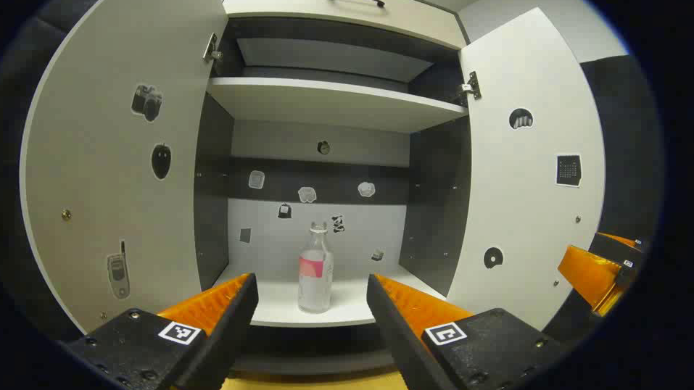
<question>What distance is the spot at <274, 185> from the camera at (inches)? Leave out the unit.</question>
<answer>21.5</answer>
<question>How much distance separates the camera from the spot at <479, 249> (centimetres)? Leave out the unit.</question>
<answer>35.1</answer>
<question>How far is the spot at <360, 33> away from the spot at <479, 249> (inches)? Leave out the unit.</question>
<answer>19.6</answer>
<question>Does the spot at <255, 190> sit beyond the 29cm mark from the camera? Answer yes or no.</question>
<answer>yes</answer>
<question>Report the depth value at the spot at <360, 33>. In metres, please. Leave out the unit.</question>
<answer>0.341</answer>
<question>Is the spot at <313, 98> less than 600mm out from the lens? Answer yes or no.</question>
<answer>yes</answer>
